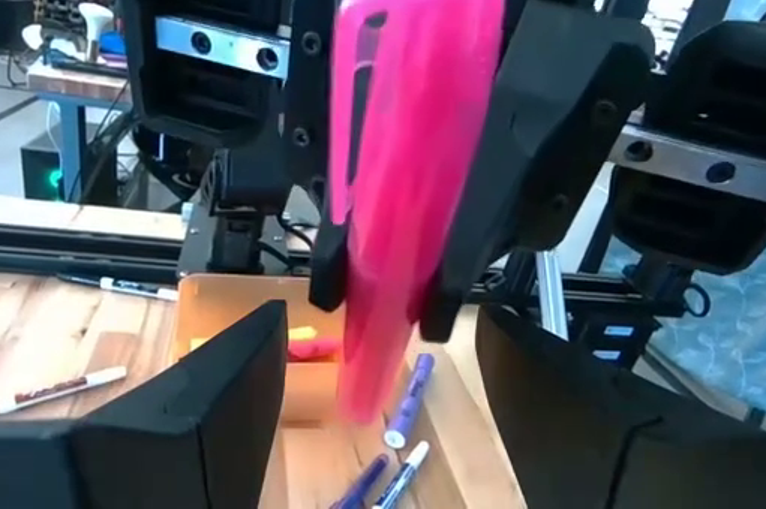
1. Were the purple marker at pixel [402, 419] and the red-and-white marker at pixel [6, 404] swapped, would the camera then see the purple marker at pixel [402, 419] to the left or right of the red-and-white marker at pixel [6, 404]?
Left.
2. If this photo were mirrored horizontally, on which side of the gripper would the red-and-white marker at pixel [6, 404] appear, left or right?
Right.
